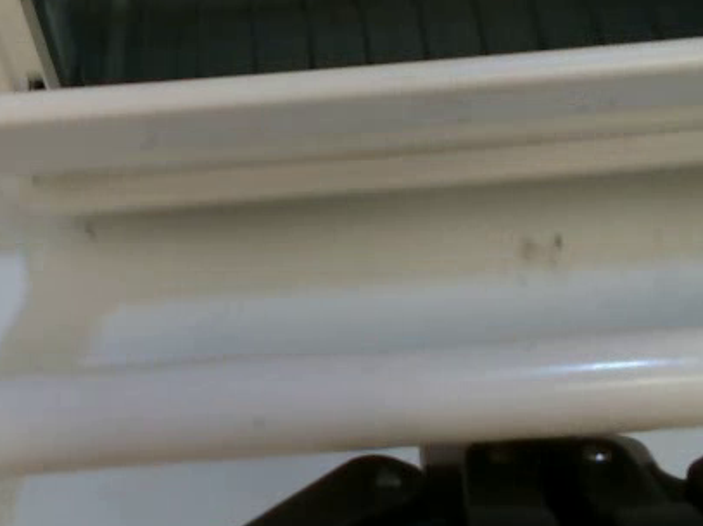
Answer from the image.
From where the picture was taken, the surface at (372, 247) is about 0.431 meters away.
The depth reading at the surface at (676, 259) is 0.420 meters.
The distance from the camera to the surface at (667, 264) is 0.419 meters.
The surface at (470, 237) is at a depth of 0.432 meters.
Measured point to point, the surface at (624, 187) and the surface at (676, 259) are 0.042 meters apart.
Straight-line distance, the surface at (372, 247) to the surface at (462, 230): 0.038 meters.
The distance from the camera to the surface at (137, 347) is 0.404 meters.
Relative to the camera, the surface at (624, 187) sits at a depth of 0.446 meters.
